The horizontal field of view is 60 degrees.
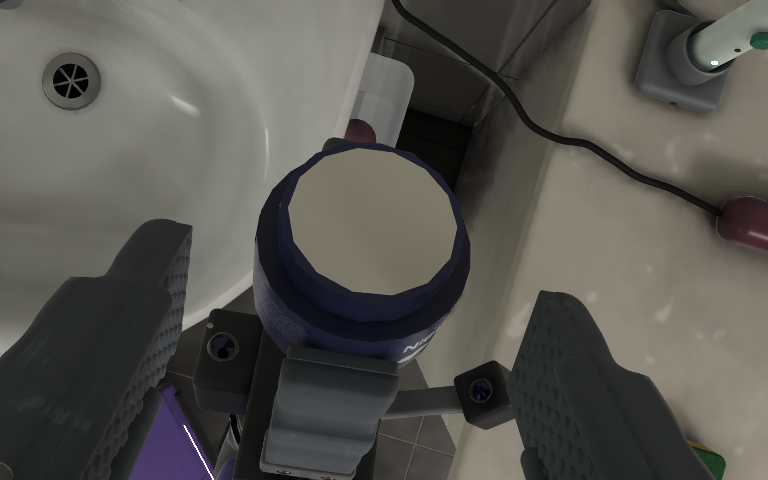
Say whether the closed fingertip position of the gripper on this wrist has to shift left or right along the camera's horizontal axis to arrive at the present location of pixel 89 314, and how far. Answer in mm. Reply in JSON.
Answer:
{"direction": "left", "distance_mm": 40}

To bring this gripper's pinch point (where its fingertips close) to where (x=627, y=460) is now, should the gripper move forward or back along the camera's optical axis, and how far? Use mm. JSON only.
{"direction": "back", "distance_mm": 51}

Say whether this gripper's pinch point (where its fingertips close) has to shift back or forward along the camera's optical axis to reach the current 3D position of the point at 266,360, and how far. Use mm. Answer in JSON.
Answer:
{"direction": "forward", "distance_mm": 96}

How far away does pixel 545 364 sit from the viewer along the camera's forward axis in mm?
139

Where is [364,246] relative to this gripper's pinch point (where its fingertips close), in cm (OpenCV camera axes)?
(0.1, -1.5, 0.6)

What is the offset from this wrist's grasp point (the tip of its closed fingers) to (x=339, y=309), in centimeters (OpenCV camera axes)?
(-0.5, 0.0, 0.6)

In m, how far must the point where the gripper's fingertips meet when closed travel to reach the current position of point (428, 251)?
0.023

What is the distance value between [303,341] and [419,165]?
0.177ft

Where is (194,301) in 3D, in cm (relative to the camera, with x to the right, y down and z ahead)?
(-15.8, 5.1, 56.1)

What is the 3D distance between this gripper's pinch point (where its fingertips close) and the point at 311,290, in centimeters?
1.3

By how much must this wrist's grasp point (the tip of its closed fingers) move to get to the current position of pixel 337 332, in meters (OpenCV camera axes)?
(-0.005, 0.006, 0.007)

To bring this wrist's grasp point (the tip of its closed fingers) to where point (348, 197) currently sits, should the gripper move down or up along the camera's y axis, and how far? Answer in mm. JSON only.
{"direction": "up", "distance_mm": 27}

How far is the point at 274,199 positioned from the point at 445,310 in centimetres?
5.2

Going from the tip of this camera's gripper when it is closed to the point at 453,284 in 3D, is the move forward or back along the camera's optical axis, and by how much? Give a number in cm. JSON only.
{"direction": "forward", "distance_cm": 1.9}

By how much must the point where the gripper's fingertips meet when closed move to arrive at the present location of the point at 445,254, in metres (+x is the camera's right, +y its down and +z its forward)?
(0.021, -0.013, 0.010)

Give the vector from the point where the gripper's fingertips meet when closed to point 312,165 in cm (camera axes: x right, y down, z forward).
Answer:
(-1.2, -3.5, 1.5)

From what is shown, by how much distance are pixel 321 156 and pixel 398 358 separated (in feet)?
0.185

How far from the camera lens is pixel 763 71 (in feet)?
1.816

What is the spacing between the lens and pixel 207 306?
558mm

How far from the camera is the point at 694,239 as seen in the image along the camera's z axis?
551 millimetres
